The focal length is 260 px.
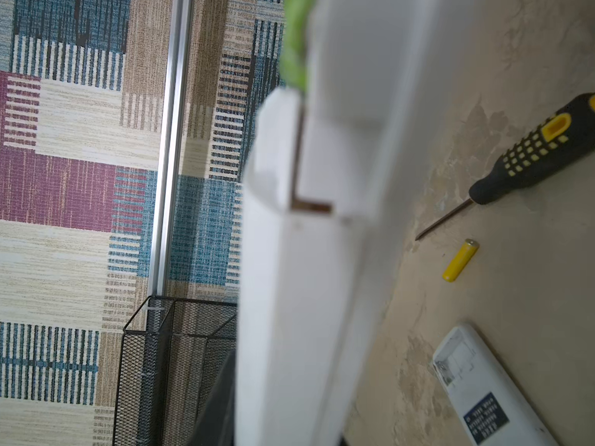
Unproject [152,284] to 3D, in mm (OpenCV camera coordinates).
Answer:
(-281, 112, 470)

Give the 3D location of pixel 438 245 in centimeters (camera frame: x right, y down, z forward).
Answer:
(14.7, 2.2, 29.6)

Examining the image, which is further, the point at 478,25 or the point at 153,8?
the point at 153,8

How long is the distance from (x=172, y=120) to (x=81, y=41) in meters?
0.26

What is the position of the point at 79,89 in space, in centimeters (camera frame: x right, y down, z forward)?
(-44.0, -25.3, 46.3)

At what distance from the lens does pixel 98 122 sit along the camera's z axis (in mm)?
476

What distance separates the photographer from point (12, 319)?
18.66 inches

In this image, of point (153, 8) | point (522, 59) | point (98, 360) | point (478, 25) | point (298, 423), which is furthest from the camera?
point (98, 360)

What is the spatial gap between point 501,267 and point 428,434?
175 millimetres

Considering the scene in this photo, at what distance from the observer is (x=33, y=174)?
0.46m

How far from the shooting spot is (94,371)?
1.695ft

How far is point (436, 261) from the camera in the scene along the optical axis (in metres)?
0.30

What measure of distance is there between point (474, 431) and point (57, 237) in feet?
2.26

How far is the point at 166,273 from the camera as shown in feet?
1.59

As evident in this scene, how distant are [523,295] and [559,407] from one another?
2.44 inches

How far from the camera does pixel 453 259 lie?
263mm

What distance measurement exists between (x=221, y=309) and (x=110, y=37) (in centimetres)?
57.3

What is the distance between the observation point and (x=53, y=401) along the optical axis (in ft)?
1.66

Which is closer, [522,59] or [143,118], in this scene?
[522,59]

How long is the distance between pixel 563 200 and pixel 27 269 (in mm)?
791

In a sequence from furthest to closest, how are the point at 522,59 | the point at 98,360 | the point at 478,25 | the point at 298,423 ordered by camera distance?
the point at 98,360, the point at 478,25, the point at 522,59, the point at 298,423

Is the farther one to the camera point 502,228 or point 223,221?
point 223,221

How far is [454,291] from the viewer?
26.9 cm
